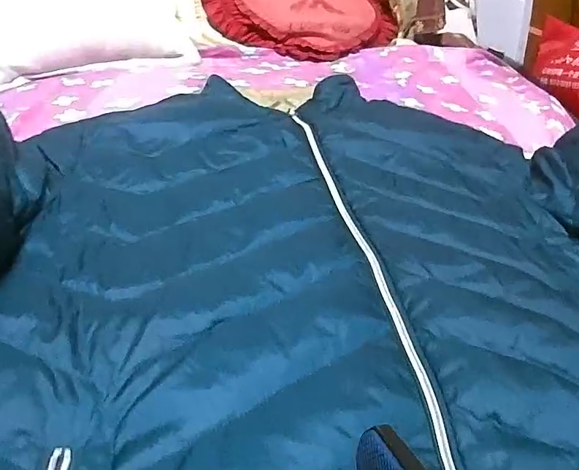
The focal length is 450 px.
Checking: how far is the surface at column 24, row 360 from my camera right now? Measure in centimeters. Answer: Looks like 19.4 centimeters.
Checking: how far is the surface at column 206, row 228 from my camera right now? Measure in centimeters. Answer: Looks like 30.8 centimeters.
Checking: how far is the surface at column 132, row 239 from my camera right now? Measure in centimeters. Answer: Looks like 29.2 centimeters.
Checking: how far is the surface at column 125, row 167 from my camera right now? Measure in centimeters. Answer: Looks like 36.0 centimeters.
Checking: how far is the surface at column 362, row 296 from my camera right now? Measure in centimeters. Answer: Looks like 27.2 centimeters.
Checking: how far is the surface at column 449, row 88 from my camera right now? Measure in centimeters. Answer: Looks like 77.6 centimeters.
